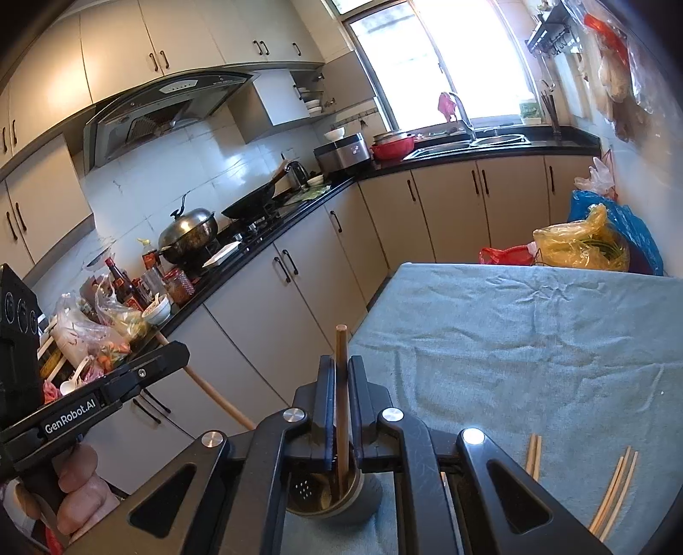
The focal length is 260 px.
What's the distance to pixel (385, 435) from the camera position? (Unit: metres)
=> 0.074 metres.
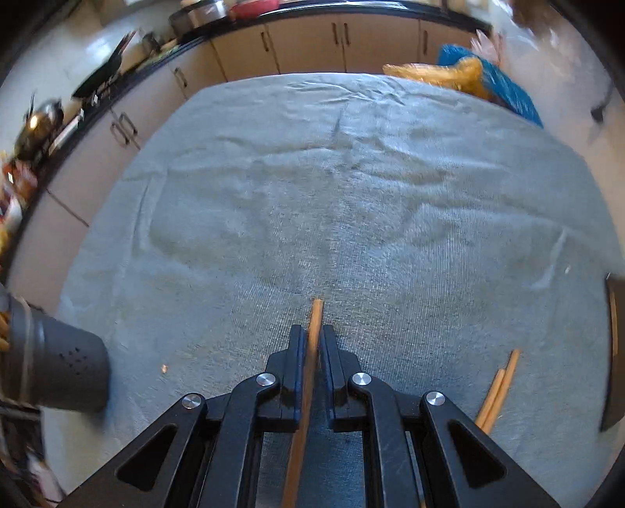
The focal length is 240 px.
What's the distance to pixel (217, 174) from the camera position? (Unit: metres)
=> 0.191 metres.
